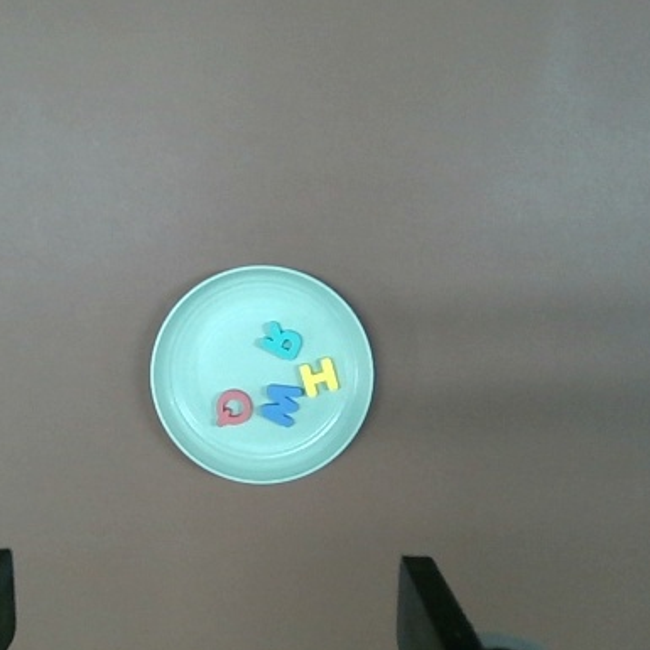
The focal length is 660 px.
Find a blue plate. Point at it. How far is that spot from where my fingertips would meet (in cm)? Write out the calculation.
Where the fingertips would meet: at (207, 588), depth ≈ 16.4 cm
Blue plate: at (264, 363), depth ≈ 60.6 cm
Forward = object depth - fingertip depth = 60.6 - 16.4 = 44.2 cm
Right of the fingertips ≈ 2.5 cm
Down from the fingertips ≈ -4.2 cm
Distance = √(forward² + right² + down²) = √(44.2² + 2.5² + (-4.2)²) = 44.5 cm
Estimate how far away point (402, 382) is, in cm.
61.1
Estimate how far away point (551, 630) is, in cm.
64.9
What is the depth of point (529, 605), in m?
0.645
